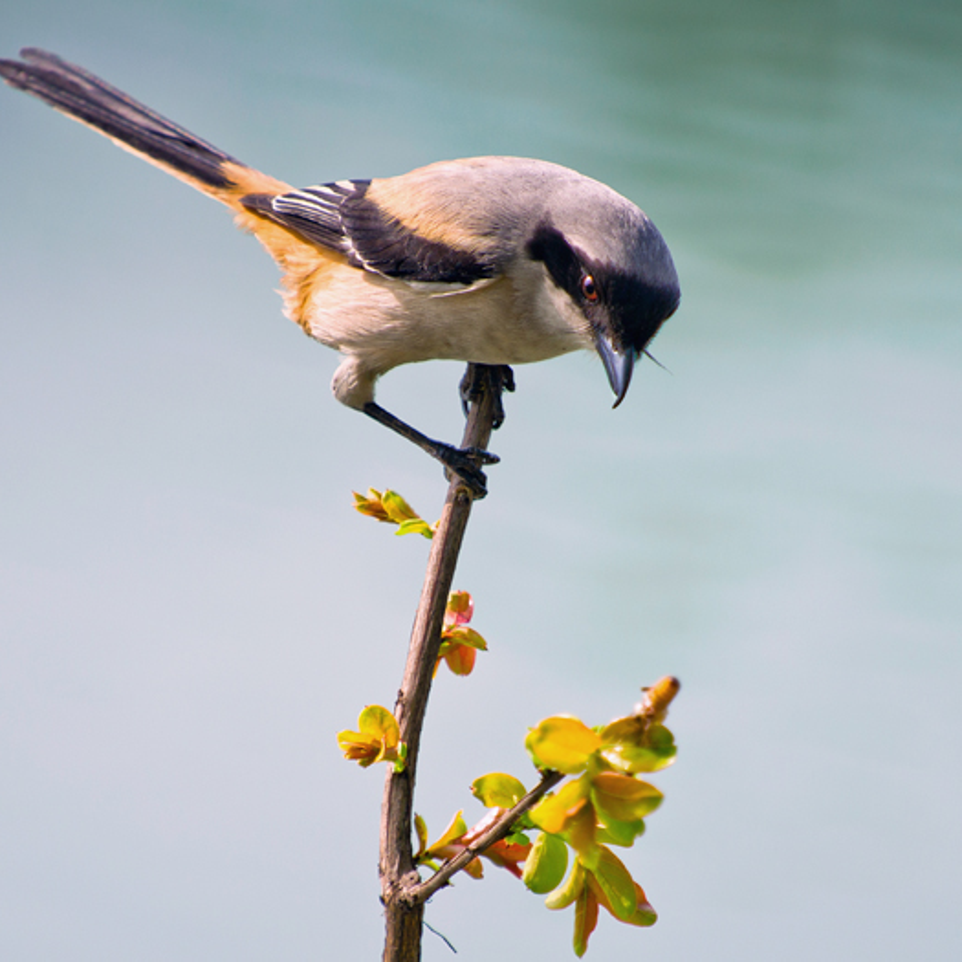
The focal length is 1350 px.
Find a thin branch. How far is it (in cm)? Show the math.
Pixel: (422, 684)
Edges: (383, 959), (477, 365)
Apparent size = √((477 − 383)² + (959 − 365)²) = 601 px
Actual size ≈ 16.4 cm
Depth = focal length × actual size / apparent size = 1350 × 16.4 / 601 = 36.8 cm
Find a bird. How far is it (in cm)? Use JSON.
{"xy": [420, 251], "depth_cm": 46.4}
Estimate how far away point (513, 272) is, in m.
0.456
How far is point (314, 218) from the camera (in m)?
0.509
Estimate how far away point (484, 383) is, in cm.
47.0
